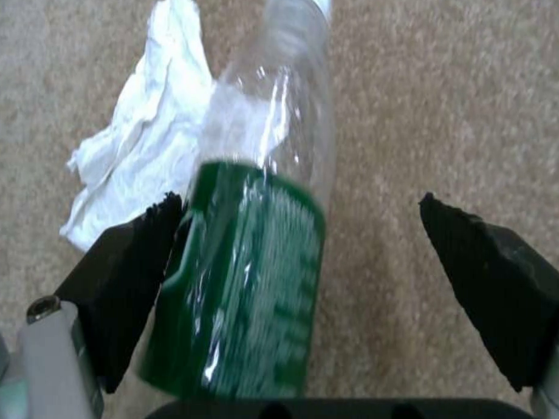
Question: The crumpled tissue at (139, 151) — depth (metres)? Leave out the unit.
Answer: 0.152

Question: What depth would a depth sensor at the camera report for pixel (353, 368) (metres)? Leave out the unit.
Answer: 0.125

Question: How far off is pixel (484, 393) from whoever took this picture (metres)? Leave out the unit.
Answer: 0.118

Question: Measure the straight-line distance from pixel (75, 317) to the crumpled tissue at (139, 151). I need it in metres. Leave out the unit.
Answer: 0.098

